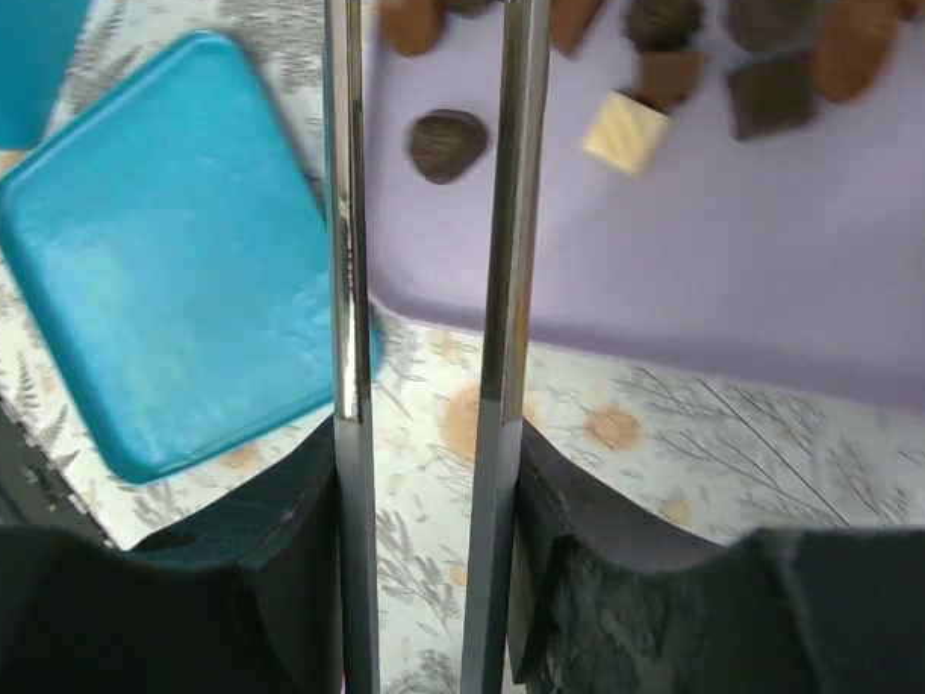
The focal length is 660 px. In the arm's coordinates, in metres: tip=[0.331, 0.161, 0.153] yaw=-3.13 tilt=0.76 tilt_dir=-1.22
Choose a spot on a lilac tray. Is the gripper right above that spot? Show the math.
Lilac tray: pixel (744, 268)
Spot straight below the gripper: (531, 328)
Offset right in the image ≈ 0.082 m
Offset up in the image ≈ 0.026 m
Image right, in the arm's axes = (cos(yaw), sin(yaw)) = (cos(-3.13), sin(-3.13)) = (-1.000, -0.012)
Image up, in the arm's axes = (-sin(yaw), cos(yaw)) = (0.012, -1.000)
Move = offset right × image right + offset up × image up = 0.082 × (-1.000, -0.012) + 0.026 × (0.012, -1.000) = (-0.082, -0.027) m
New position = tip + move = (0.331, 0.161) + (-0.082, -0.027) = (0.249, 0.134) m
Distance to move = √((-0.082)² + (-0.027)²) = 0.086 m
Lined up (within 0.02 m)? 0.086 ≥ 0.02, so no
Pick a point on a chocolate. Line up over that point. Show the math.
Chocolate: pixel (784, 8)
Spot straight below the gripper: (531, 328)
Offset right in the image ≈ 0.087 m
Offset up in the image ≈ 0.116 m
Image right, in the arm's axes = (cos(yaw), sin(yaw)) = (cos(-3.13), sin(-3.13)) = (-1.000, -0.012)
Image up, in the arm's axes = (-sin(yaw), cos(yaw)) = (0.012, -1.000)
Move = offset right × image right + offset up × image up = 0.087 × (-1.000, -0.012) + 0.116 × (0.012, -1.000) = (-0.086, -0.117) m
New position = tip + move = (0.331, 0.161) + (-0.086, -0.117) = (0.245, 0.044) m
Distance to move = √((-0.086)² + (-0.117)²) = 0.145 m
Lined up before the move (within 0.02 m)? 0.145 ≥ 0.02, so no
